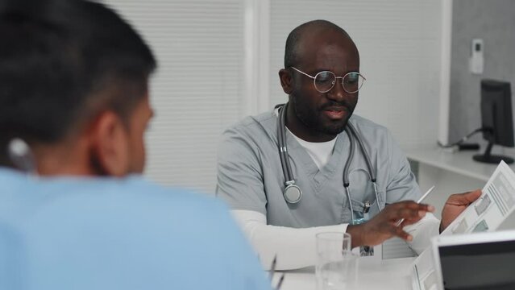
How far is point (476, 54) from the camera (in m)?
5.21
